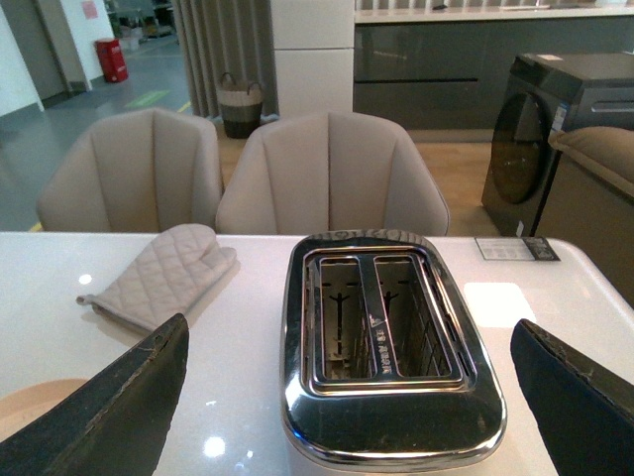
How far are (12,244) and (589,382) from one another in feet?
3.225

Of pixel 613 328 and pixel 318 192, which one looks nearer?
pixel 613 328

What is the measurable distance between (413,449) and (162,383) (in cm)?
19.7

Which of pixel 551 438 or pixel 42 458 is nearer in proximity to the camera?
pixel 42 458

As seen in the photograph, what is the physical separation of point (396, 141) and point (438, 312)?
628 millimetres

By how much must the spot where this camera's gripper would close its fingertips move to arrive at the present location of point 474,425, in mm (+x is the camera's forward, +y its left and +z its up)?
(143, -90, -92)

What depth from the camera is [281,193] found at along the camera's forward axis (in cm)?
92.6

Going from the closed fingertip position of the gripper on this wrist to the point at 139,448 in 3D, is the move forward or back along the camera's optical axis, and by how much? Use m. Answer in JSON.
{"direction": "back", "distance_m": 0.023}

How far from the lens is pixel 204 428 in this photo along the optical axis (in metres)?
0.453

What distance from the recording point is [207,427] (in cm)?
45.4

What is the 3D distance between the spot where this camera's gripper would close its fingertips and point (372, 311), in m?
0.244

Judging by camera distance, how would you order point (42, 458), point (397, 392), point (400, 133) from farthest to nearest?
point (400, 133), point (397, 392), point (42, 458)

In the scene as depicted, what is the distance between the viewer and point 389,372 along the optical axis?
11.15 inches

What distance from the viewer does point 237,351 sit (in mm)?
550

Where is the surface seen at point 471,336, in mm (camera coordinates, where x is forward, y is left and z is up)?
(310, -122, -74)

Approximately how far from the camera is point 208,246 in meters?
0.728

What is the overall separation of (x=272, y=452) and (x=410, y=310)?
0.216 metres

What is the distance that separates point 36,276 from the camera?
2.293ft

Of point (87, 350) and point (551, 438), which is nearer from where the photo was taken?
point (551, 438)

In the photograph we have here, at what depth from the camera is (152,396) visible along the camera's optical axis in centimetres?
8.0

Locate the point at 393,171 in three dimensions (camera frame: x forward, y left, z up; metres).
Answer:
(0.898, -0.175, 0.162)

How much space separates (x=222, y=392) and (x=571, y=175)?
5.183 ft

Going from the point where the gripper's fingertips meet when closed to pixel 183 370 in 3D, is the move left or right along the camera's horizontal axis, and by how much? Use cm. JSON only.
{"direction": "left", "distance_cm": 4.1}

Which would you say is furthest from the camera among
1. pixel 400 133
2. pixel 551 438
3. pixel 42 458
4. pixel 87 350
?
pixel 400 133

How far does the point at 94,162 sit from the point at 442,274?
938 mm

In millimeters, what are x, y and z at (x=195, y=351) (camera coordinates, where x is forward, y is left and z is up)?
(550, 170, -153)

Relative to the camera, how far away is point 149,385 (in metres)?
0.079
